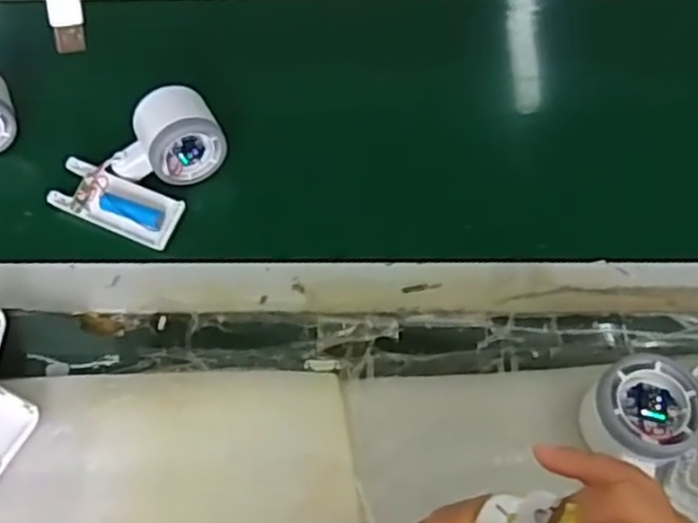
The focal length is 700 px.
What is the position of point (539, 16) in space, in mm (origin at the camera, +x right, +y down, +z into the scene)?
(176, -225, 655)

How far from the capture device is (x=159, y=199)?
20.69 inches

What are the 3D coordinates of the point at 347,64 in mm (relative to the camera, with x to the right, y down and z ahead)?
(-2, -183, 661)

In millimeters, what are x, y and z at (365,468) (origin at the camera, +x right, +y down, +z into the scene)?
(10, 126, 422)

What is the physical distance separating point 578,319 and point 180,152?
0.31 metres

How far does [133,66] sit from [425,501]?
423 mm

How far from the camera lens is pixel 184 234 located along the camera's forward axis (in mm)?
571

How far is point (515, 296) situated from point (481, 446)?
4.26 inches

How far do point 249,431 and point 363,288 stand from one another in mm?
130

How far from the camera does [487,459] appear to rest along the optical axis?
427 millimetres

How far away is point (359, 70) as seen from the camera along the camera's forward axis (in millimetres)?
667

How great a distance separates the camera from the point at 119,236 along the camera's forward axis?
524 mm

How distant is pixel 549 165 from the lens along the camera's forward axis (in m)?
0.67

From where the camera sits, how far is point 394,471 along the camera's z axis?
0.42m

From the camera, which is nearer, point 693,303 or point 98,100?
point 693,303

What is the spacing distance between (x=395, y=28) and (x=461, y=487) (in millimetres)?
431

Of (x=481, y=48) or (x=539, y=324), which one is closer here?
(x=539, y=324)

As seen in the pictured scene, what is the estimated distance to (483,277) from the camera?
0.49 m

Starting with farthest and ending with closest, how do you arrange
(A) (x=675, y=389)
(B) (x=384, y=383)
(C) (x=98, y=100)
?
(C) (x=98, y=100) > (B) (x=384, y=383) > (A) (x=675, y=389)

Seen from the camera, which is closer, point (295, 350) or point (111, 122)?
point (295, 350)

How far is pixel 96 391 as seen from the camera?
17.37 inches

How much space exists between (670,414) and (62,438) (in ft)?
1.17

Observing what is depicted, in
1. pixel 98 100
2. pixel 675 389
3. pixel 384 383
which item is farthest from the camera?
pixel 98 100
